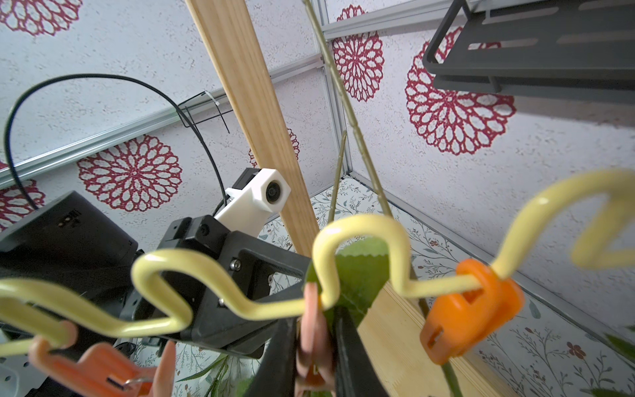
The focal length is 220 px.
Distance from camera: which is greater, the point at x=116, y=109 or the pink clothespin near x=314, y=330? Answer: Of the point at x=116, y=109 and the pink clothespin near x=314, y=330, the one farther from the camera is the point at x=116, y=109.
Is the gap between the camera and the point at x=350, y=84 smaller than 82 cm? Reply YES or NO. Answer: YES.
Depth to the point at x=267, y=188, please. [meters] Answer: In camera coordinates, the point at x=267, y=188 has a depth of 0.21 m.
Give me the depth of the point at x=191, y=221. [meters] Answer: Relative to the camera, the point at x=191, y=221 sits at a depth of 0.15 m.
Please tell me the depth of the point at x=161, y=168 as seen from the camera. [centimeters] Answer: Looking through the camera, the point at x=161, y=168 is about 60 cm away.
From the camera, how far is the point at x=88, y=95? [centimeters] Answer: Measured from the camera, the point at x=88, y=95 is 48 cm away.
